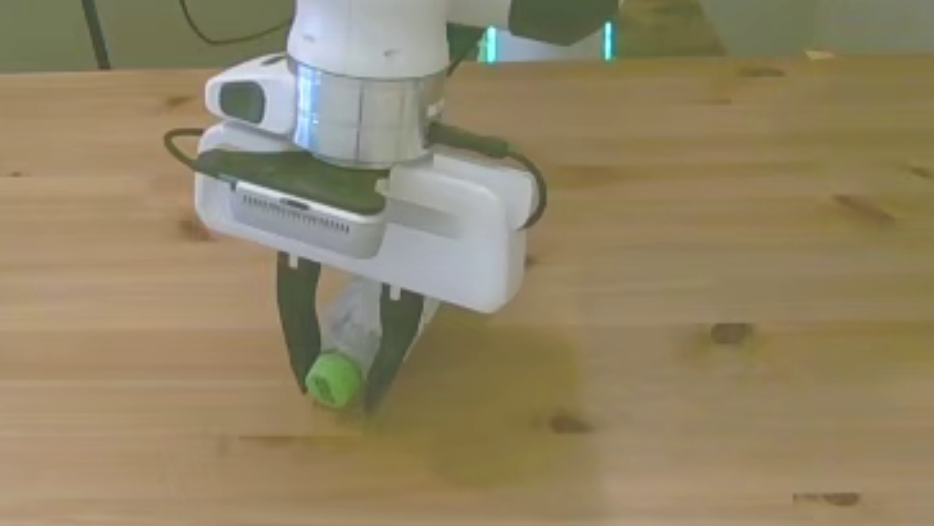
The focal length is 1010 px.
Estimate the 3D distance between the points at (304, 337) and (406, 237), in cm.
11.9
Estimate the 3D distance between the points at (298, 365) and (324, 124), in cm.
18.6
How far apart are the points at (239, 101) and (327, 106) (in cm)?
6.4
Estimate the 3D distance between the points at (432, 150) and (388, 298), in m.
0.096
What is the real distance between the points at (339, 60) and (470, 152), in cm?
8.7
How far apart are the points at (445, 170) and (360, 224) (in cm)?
6.3
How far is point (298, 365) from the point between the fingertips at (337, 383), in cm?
2.7
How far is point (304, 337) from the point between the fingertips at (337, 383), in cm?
3.7
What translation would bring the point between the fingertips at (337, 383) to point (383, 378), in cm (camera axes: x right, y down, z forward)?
3.0, -1.1, -3.1
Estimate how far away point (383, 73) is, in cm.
50.8
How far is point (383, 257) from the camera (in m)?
0.563
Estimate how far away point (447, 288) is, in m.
0.551
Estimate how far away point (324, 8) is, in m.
0.503
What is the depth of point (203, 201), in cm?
60.6
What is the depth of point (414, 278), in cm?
55.8
